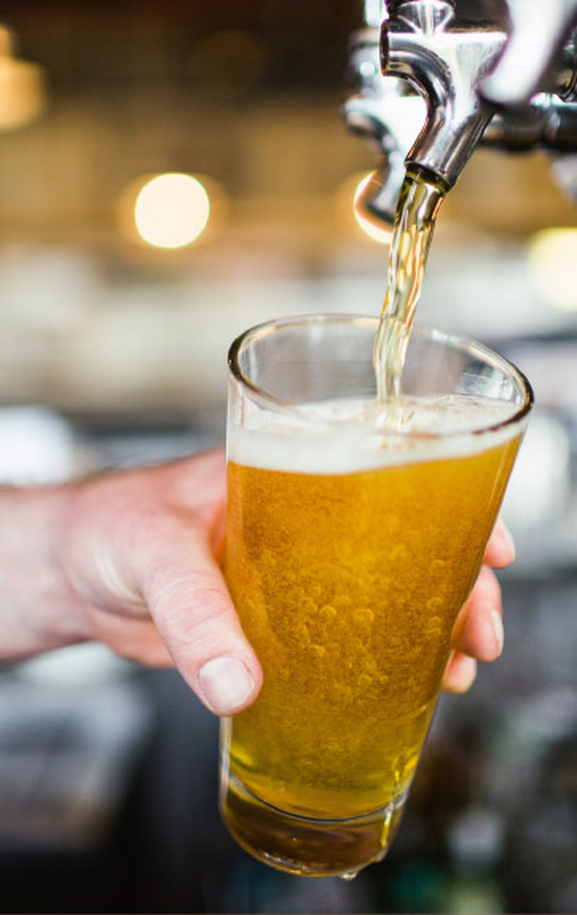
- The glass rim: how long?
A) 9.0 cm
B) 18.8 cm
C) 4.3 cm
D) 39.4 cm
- A)
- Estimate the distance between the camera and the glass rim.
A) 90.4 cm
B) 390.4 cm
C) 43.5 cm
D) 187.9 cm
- C)
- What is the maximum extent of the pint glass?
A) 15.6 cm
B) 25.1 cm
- A)
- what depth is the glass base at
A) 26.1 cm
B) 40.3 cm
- B)
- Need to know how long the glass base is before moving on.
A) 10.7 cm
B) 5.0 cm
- B)
